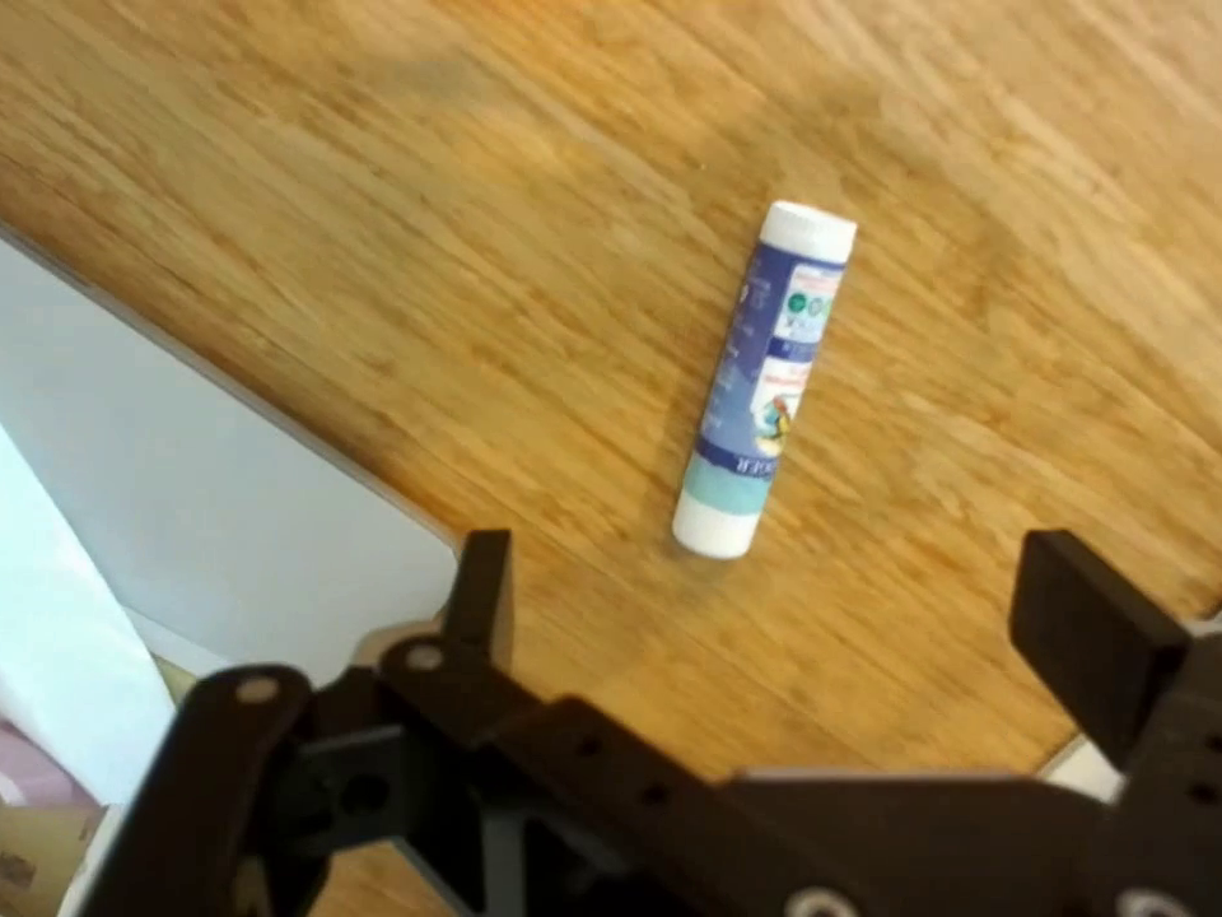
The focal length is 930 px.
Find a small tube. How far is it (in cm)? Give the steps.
Pixel: (764, 369)
Edges: (702, 556), (816, 209)
Size in the image = √((816 - 702)² + (556 - 209)²) = 365 px
True size ≈ 10.2 cm
Distance = focal length × true size / size in the image = 930 × 10.2 / 365 = 26.0 cm
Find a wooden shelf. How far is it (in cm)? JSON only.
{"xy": [978, 293], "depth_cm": 24.7}
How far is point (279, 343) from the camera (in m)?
0.28
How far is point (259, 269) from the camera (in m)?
0.28
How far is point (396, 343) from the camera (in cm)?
27.7
